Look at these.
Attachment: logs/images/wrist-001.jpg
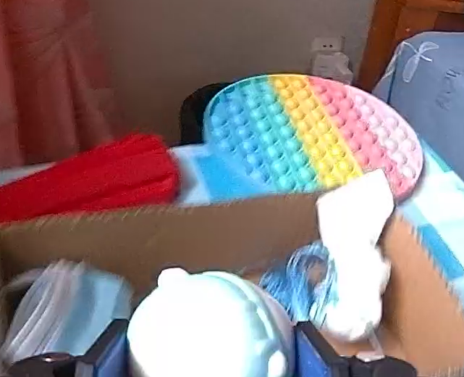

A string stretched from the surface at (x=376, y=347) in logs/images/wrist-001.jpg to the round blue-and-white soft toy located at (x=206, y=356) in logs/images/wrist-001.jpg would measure 20.2 centimetres.
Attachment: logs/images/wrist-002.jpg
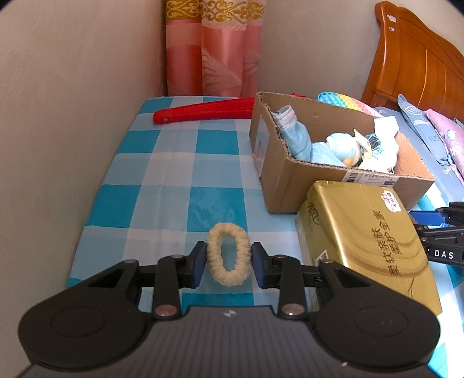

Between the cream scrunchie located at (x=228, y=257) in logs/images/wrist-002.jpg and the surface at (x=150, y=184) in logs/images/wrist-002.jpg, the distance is 11.9 centimetres.
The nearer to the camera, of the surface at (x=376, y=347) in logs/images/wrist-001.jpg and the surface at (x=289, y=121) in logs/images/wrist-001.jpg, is the surface at (x=376, y=347) in logs/images/wrist-001.jpg.
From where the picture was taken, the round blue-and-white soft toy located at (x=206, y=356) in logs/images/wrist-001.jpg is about 13.1 centimetres away.
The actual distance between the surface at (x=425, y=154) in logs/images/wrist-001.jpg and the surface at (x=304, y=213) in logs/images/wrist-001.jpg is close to 22.8 centimetres.
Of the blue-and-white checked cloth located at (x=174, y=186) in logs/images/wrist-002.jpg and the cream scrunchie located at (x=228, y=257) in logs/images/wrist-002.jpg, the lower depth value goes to the cream scrunchie.
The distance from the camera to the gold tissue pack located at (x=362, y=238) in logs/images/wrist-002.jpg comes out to 12.5 centimetres.
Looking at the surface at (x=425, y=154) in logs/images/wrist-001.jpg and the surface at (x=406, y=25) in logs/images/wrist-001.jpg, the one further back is the surface at (x=406, y=25) in logs/images/wrist-001.jpg.
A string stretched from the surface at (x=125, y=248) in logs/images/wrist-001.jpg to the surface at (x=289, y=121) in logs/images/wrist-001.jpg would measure 23.7 centimetres.
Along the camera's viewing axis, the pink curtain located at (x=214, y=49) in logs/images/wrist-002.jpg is 36.9 centimetres out.
